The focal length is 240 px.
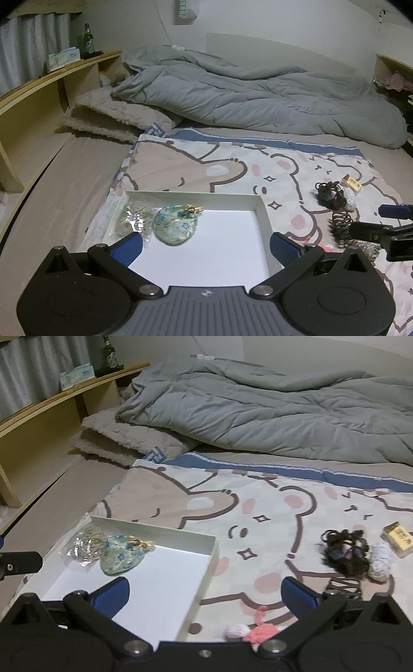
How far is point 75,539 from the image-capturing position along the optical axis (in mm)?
441

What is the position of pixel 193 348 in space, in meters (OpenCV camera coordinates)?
(-0.068, -0.851, 1.088)

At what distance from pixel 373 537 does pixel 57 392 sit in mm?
1417

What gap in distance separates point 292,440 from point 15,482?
106.7 cm

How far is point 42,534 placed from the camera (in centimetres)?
54.2

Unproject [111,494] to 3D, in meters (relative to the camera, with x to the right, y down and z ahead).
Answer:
(-0.254, -0.030, 0.597)

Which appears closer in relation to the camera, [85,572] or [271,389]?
[85,572]

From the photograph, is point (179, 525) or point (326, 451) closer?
point (179, 525)

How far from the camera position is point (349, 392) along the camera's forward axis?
77.5cm

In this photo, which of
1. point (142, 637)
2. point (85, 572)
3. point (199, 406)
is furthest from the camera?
point (199, 406)

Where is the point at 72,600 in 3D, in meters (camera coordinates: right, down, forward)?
(-0.051, 0.035, 0.073)

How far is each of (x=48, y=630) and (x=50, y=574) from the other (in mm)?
445

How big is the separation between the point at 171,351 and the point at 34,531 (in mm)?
1143

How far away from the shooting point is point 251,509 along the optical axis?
20.02 inches

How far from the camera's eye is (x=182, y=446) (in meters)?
0.808

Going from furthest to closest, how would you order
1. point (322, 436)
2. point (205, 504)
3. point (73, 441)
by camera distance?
point (73, 441), point (322, 436), point (205, 504)

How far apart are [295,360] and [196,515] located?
0.958 metres

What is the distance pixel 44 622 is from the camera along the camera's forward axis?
54 millimetres

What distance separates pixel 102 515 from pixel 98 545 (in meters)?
0.119

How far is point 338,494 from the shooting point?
501 mm

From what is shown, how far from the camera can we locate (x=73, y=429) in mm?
1058

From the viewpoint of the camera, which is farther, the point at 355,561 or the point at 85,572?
the point at 85,572

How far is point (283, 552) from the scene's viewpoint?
1.315 ft
